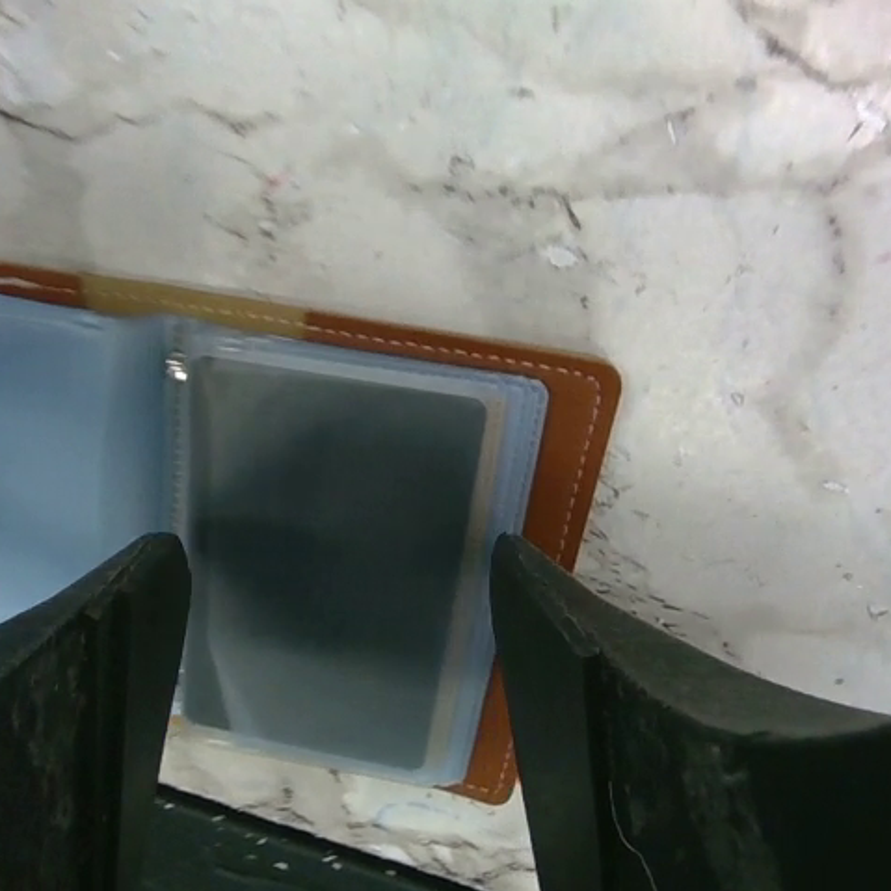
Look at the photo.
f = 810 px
Ignoring sideways offset, the dark grey credit card at (333, 531) is ahead of the fingertips along the approach axis by 0.3 in.
